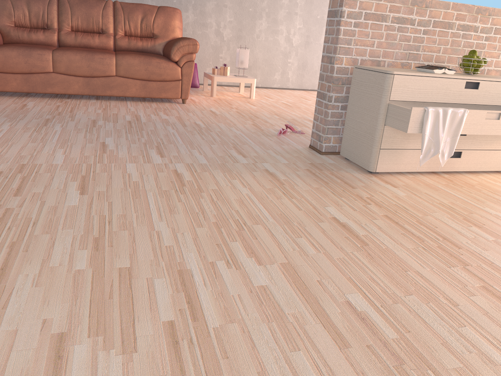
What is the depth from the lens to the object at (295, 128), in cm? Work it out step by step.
Edges: (285, 123), (304, 134)
True size parallel to the image plane ≈ 17.8 cm
Apparent size = √((304 − 285)² + (134 − 123)²) = 22 px
Focal length ≈ 430 px
Distance = focal length × true size / apparent size = 430 × 17.8 / 22 = 347.9 cm
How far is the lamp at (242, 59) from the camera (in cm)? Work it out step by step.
Edges: (245, 47), (243, 75)
True size parallel to the image plane ≈ 34.9 cm
Apparent size = √((245 − 243)² + (75 − 47)²) = 28 px
Distance = focal length × true size / apparent size = 430 × 34.9 / 28 = 536.0 cm
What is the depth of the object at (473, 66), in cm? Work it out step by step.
Edges: (458, 63), (486, 65)
True size parallel to the image plane ≈ 18.6 cm
Apparent size = √((486 − 458)² + (65 − 63)²) = 28 px
Distance = focal length × true size / apparent size = 430 × 18.6 / 28 = 285.6 cm
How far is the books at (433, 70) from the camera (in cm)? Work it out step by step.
Edges: (415, 67), (455, 71)
True size parallel to the image plane ≈ 25.3 cm
Apparent size = √((455 − 415)² + (71 − 67)²) = 40 px
Distance = focal length × true size / apparent size = 430 × 25.3 / 40 = 272.0 cm
